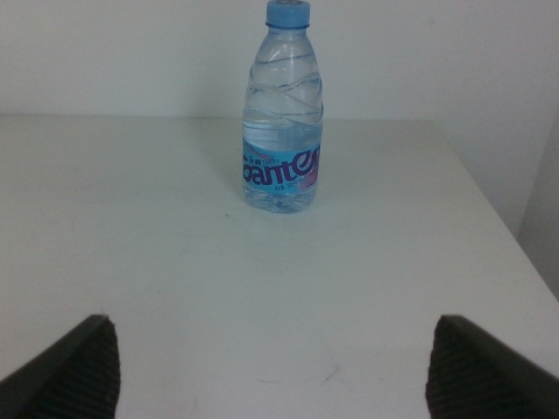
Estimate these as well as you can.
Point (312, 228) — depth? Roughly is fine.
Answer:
Around 44 cm.
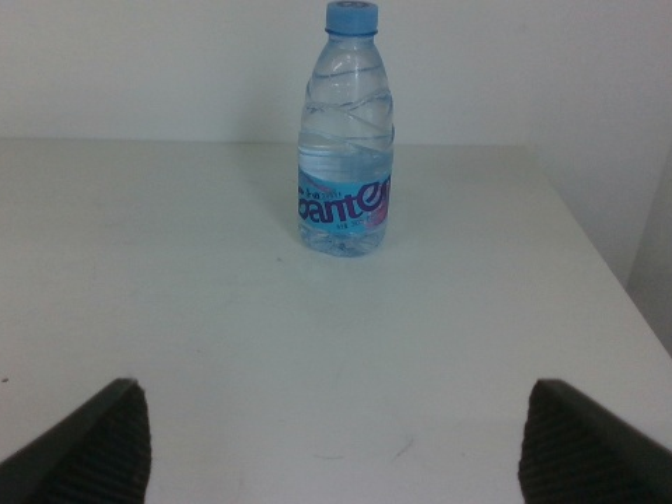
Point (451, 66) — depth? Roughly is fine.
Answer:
Around 61 cm.
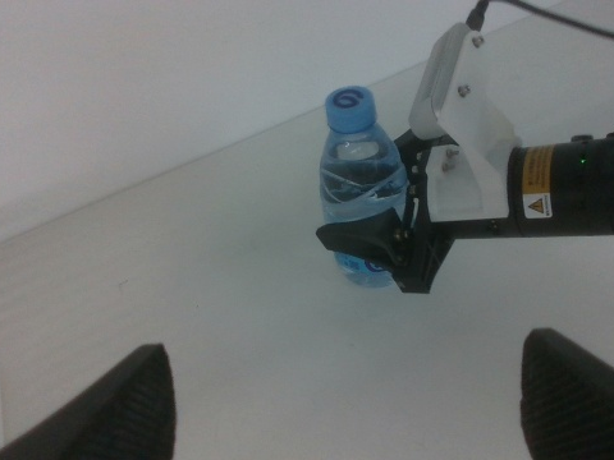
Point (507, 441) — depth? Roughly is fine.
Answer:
Around 37 cm.
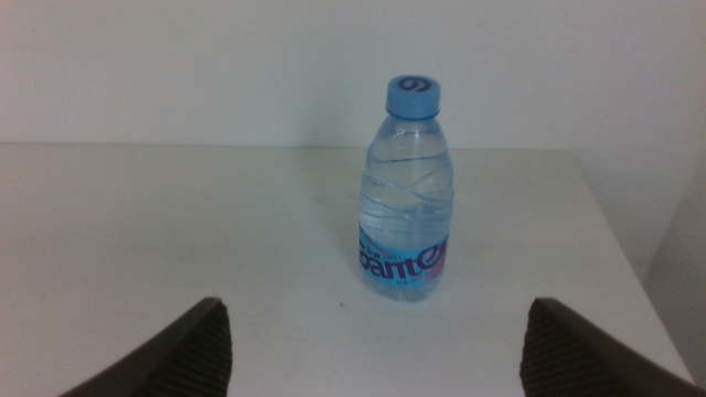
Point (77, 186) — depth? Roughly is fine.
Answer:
Around 50 cm.
